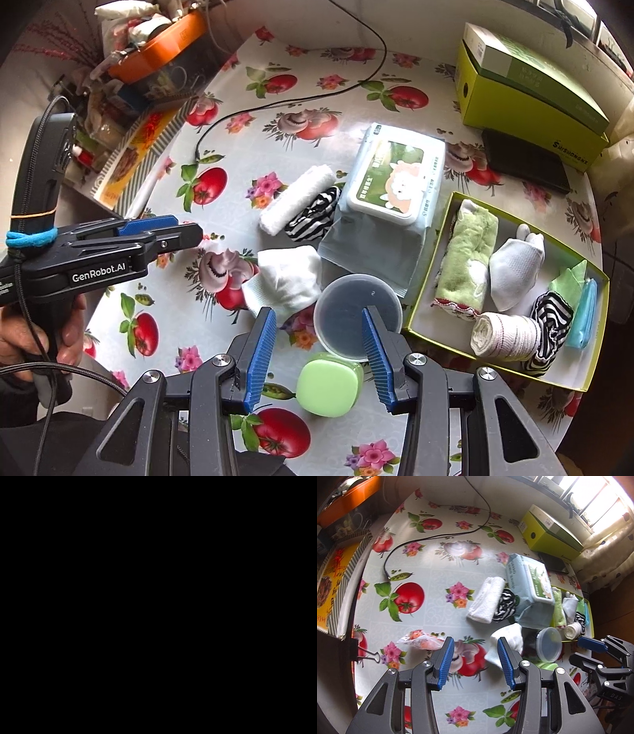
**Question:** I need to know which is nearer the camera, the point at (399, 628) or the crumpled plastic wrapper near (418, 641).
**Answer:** the crumpled plastic wrapper near (418, 641)

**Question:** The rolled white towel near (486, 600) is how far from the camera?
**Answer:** 22.8 cm

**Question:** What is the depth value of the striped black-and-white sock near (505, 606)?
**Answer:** 23.0 cm

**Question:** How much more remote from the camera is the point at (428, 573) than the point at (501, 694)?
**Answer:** 4.2 cm

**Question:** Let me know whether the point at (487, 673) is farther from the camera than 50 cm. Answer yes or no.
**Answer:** no

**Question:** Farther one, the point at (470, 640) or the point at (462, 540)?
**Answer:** the point at (462, 540)

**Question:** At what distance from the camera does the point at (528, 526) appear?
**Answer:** 34.6 cm

